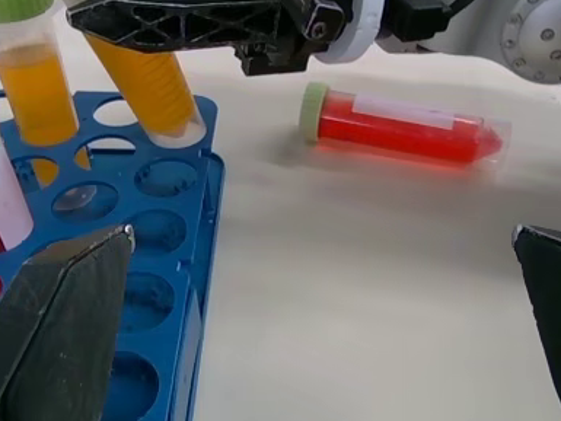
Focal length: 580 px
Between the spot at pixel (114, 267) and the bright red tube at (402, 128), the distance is 25.3 cm.
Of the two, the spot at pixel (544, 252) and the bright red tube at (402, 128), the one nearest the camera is the spot at pixel (544, 252).
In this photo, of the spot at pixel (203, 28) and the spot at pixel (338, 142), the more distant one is the spot at pixel (338, 142).
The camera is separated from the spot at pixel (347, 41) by 22.4 cm.
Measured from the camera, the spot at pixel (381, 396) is 22.1 cm away.
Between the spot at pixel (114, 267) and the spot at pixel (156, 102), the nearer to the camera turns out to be the spot at pixel (114, 267).
